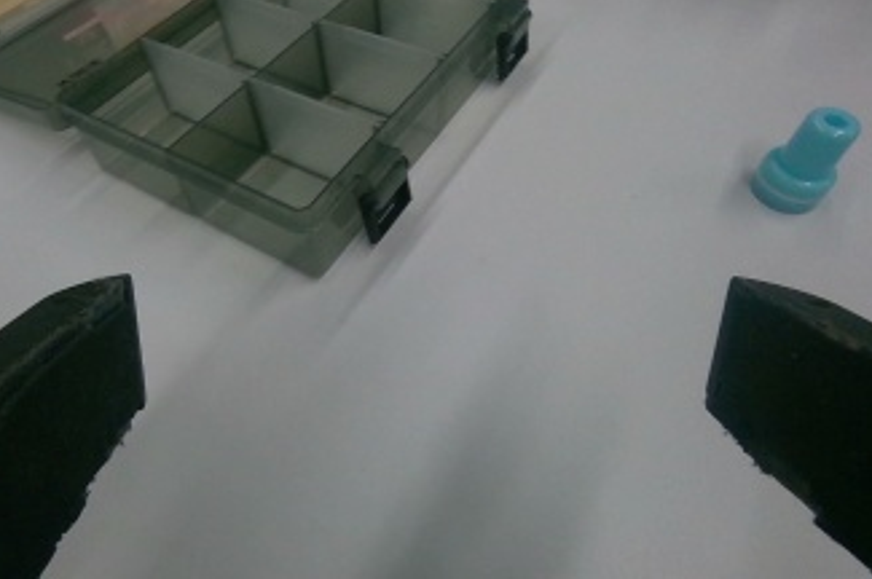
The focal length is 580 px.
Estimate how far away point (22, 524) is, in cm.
6.0
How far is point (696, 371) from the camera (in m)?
0.198
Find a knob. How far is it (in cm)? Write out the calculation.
Position in the image: (808, 162)
Opposite edges: (786, 141), (833, 181)
Apparent size = √((833 - 786)² + (181 - 141)²) = 62 px
True size ≈ 2.3 cm
Distance from the camera = focal length × true size / apparent size = 580 × 2.3 / 62 = 21.5 cm
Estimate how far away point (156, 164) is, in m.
0.221
